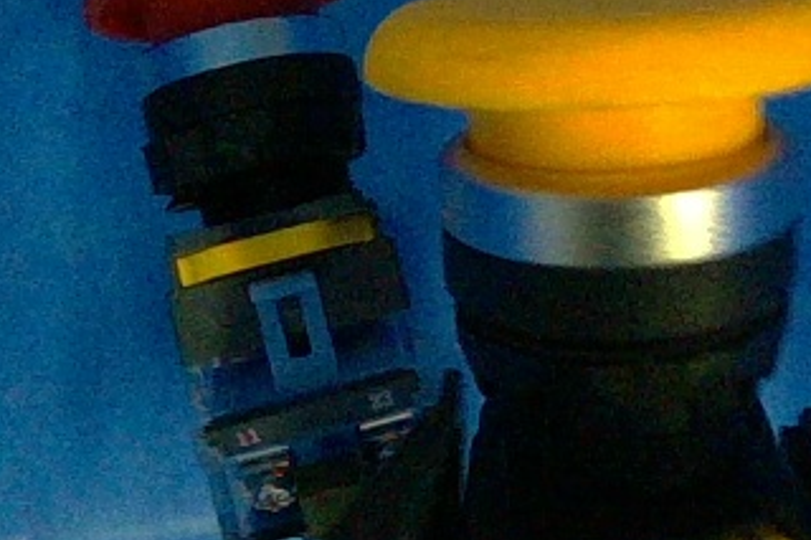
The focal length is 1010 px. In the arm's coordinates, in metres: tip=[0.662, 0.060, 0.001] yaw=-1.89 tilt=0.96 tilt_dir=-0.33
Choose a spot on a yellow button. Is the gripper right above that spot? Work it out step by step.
Yellow button: at (617, 178)
Where the gripper would land: (620, 441)
Offset right in the image ≈ -0.003 m
Offset up in the image ≈ 0.013 m
Image right, in the arm's axes = (cos(yaw), sin(yaw)) = (cos(-1.89), sin(-1.89)) = (-0.314, -0.949)
Image up, in the arm's axes = (-sin(yaw), cos(yaw)) = (0.949, -0.314)
Move = offset right × image right + offset up × image up = -0.003 × (-0.314, -0.949) + 0.013 × (0.949, -0.314) = (0.013, -0.001) m
Goal = tip + move = (0.662, 0.060) + (0.013, -0.001) = (0.675, 0.059) m
Distance to move = √(0.013² + (-0.001)²) = 0.013 m
Lined up (within 0.02 m)? 0.013 < 0.02, so yes
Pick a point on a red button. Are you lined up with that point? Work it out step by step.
Red button: at (249, 138)
Where the gripper would land: (620, 441)
Offset right in the image ≈ -0.048 m
Offset up in the image ≈ 0.044 m
Image right, in the arm's axes = (cos(yaw), sin(yaw)) = (cos(-1.89), sin(-1.89)) = (-0.314, -0.949)
Image up, in the arm's axes = (-sin(yaw), cos(yaw)) = (0.949, -0.314)
Move = offset right × image right + offset up × image up = -0.048 × (-0.314, -0.949) + 0.044 × (0.949, -0.314) = (0.057, 0.032) m
Goal = tip + move = (0.662, 0.060) + (0.057, 0.032) = (0.719, 0.092) m
Distance to move = √(0.057² + 0.032²) = 0.065 m
Lined up (within 0.02 m)? 0.065 ≥ 0.02, so no
